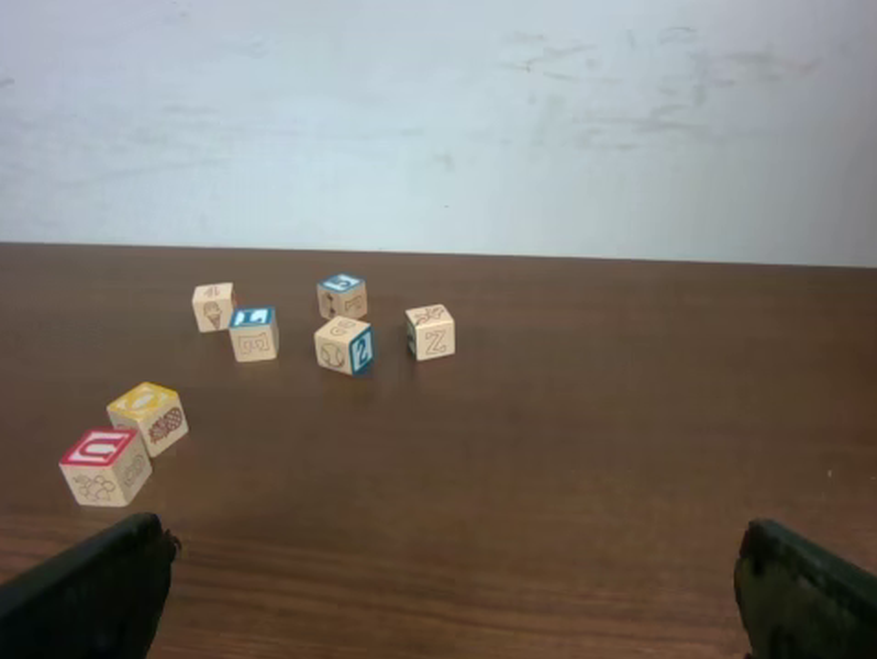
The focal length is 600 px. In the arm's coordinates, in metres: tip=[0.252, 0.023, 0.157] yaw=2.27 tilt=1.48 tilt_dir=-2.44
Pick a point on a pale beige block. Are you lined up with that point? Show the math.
Pale beige block: at (428, 320)
Where the gripper would land if lowered vertically: below the picture
Offset right in the picture ≈ -0.020 m
Offset up in the picture ≈ 0.325 m
Picture right, in the arm's axes = (cos(yaw), sin(yaw)) = (cos(2.27), sin(2.27)) = (-0.644, 0.765)
Picture up, in the arm's axes = (-sin(yaw), cos(yaw)) = (-0.765, -0.644)
Move = offset right × picture right + offset up × picture up = -0.020 × (-0.644, 0.765) + 0.325 × (-0.765, -0.644) = (-0.236, -0.225) m
Target = tip + move = (0.252, 0.023) + (-0.236, -0.225) = (0.016, -0.202) m
Distance to move = √((-0.236)² + (-0.225)²) = 0.326 m
Lined up (within 0.02 m)? 0.326 ≥ 0.02, so no
